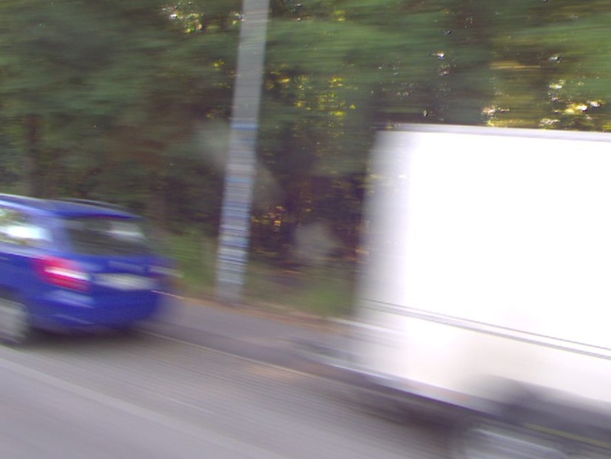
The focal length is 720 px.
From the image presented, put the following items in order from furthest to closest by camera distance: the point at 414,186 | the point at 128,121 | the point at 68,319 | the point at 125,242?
the point at 128,121 > the point at 125,242 > the point at 68,319 > the point at 414,186

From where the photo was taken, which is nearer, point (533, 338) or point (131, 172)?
point (533, 338)

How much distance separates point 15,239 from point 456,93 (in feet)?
18.7

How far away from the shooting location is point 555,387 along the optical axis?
450 cm

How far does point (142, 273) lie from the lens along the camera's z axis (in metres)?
8.08

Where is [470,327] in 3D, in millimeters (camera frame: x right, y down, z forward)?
(1156, 655, 4921)

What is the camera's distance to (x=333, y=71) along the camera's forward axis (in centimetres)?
938

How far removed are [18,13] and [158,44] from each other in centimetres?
204

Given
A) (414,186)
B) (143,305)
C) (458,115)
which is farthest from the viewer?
(458,115)

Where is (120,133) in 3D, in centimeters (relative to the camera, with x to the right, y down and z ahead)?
(-328, -167, 1366)

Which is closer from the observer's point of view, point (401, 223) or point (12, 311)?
point (401, 223)

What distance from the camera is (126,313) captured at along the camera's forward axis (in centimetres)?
790

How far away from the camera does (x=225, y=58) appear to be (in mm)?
12260

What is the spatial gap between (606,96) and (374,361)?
122 inches

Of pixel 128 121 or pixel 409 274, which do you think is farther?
pixel 128 121

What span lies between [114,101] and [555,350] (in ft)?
35.9

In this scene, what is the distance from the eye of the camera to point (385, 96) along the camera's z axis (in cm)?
946

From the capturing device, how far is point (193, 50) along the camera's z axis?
11859mm

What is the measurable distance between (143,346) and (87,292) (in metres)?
1.08

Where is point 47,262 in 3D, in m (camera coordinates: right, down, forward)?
(-2.54, 0.33, 7.61)

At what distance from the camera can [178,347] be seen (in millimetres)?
8595

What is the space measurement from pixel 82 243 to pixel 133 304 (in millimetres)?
799

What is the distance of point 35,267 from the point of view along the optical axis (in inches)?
301
